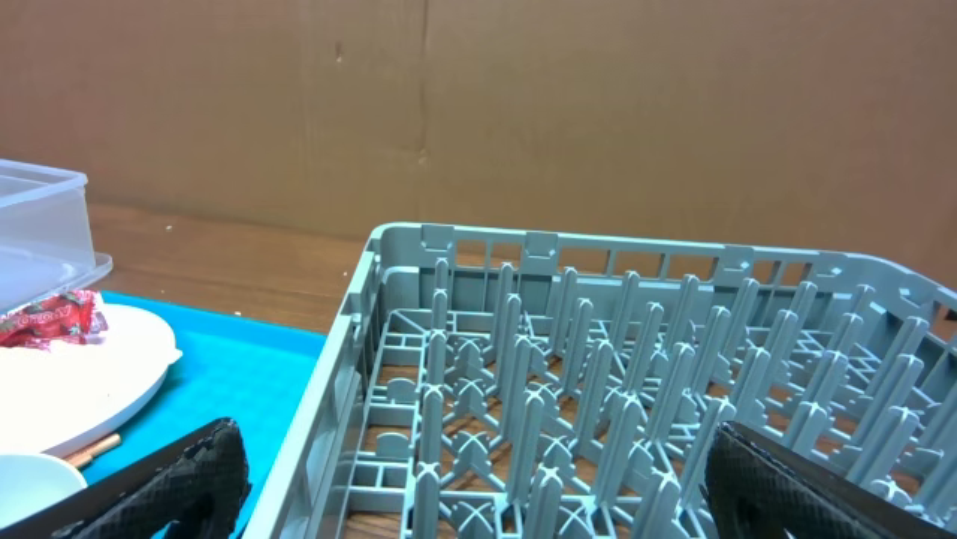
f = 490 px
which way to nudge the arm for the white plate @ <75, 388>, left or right left
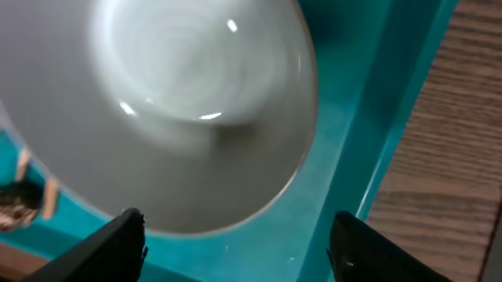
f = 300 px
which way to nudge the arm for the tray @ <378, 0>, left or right right
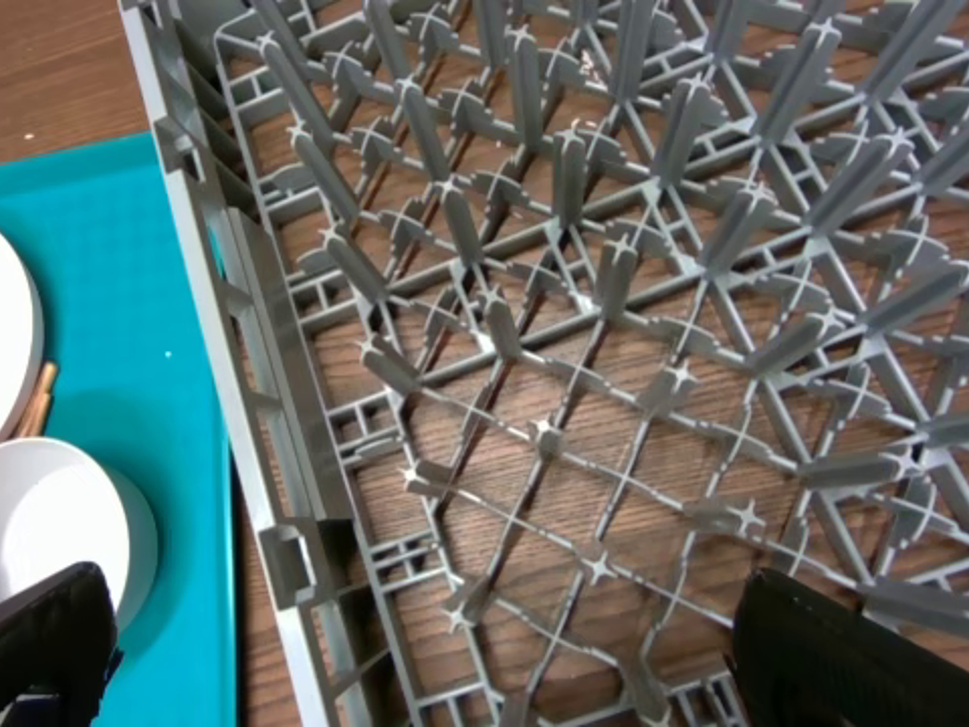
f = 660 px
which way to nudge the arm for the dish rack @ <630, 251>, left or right right
